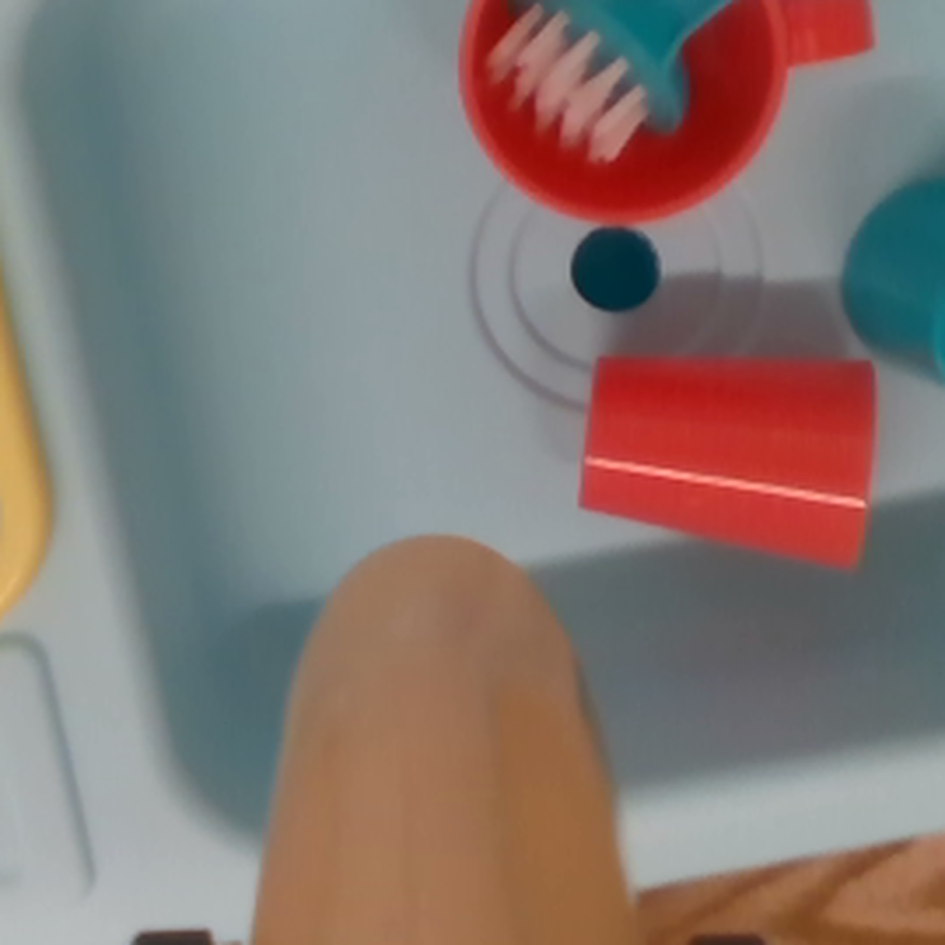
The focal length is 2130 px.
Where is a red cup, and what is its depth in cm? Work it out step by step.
Position in the image: (712, 449)
Edge pixels: (584, 440), (870, 466)
Apparent size = √((870 − 584)² + (466 − 440)²) = 287 px
True size ≈ 5.4 cm
Distance = focal length × true size ÷ apparent size = 2130 × 5.4 ÷ 287 = 40.1 cm
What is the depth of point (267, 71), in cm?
41.8
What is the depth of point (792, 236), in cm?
42.6
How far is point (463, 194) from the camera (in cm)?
42.5
